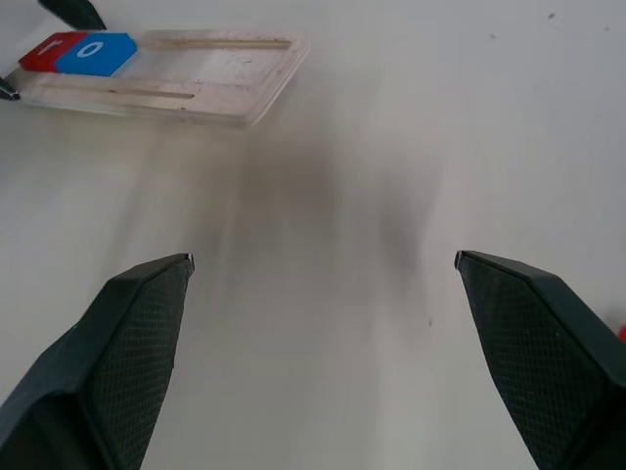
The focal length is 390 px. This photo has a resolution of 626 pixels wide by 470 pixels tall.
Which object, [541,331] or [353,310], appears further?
[353,310]

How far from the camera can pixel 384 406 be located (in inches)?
5.04

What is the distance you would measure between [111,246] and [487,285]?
16.1 centimetres

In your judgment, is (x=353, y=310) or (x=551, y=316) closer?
(x=551, y=316)

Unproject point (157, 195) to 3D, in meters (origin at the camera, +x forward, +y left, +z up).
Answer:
(0.189, 0.074, 0.019)

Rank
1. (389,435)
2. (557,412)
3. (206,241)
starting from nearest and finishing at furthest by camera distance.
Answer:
(557,412)
(389,435)
(206,241)

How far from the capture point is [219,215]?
0.178 meters

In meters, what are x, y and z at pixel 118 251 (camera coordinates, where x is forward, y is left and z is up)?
(0.177, 0.087, -0.008)

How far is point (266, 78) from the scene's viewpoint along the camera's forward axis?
197 mm

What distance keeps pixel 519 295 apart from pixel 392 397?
0.071 m

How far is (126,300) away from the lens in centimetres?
6.8

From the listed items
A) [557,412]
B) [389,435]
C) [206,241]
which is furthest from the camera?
[206,241]

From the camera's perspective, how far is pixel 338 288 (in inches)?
5.98

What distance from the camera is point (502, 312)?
0.264ft

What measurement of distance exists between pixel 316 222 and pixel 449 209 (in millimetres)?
57

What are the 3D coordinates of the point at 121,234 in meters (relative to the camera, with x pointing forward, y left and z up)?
(0.182, 0.088, 0.000)

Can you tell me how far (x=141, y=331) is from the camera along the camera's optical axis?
7.0cm

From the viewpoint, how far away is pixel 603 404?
0.056 m

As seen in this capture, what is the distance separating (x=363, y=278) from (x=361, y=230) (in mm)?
23

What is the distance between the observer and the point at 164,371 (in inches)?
3.25

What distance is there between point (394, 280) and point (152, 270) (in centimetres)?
9.7

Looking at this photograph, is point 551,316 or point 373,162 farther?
point 373,162
